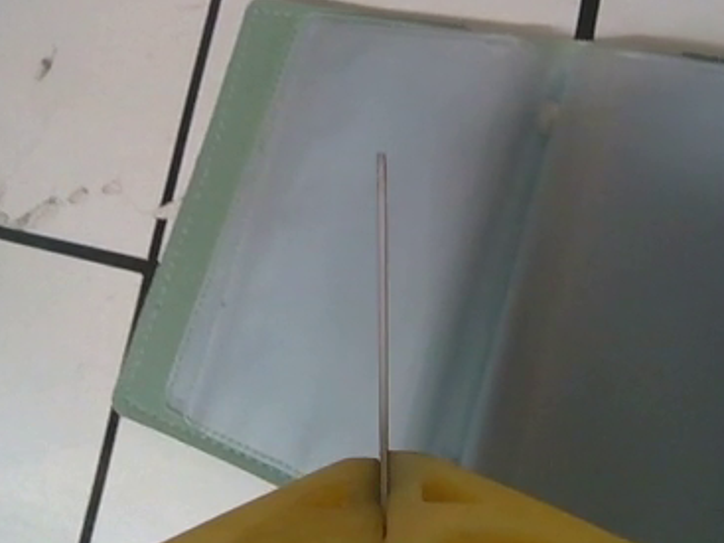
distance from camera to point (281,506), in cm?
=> 7.9cm
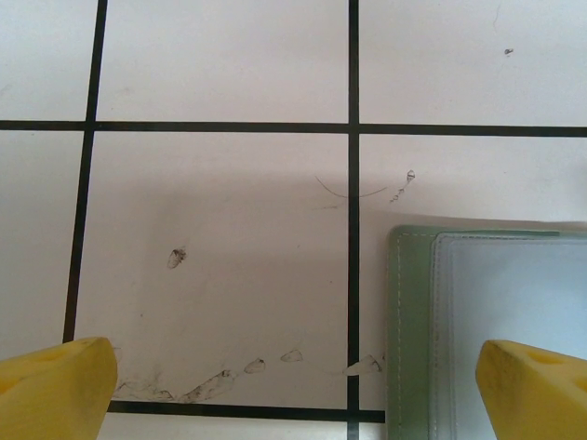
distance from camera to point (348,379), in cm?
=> 12.3cm
